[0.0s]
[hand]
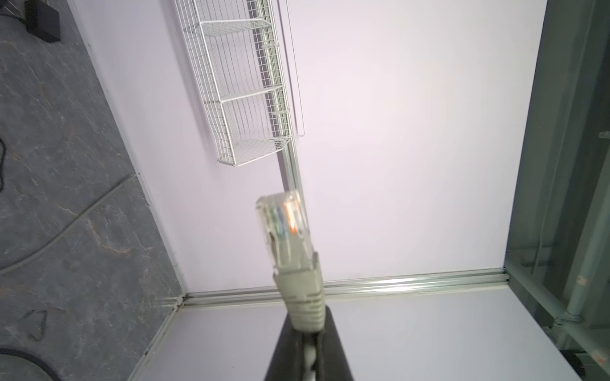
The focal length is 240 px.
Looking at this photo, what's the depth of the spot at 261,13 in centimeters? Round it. Around 46cm
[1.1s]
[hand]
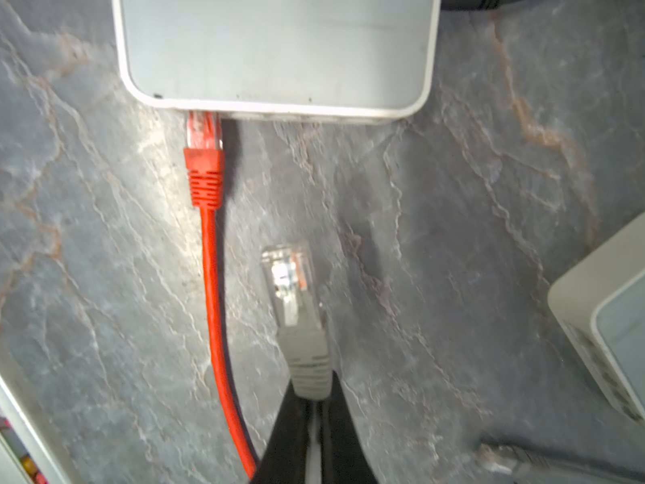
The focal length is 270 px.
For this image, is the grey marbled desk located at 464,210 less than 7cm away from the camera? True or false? False
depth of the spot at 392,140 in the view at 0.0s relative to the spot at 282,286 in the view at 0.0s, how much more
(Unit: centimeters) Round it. Around 48cm
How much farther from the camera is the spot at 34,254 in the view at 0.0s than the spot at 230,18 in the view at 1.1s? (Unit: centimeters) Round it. 30cm
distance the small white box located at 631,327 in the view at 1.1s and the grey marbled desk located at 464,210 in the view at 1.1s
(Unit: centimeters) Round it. Around 9cm
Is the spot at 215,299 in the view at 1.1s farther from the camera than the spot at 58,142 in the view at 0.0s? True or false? False
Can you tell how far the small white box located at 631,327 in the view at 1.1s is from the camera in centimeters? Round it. Around 13cm
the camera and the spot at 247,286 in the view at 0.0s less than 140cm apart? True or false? True
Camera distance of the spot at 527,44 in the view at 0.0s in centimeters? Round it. Around 46cm
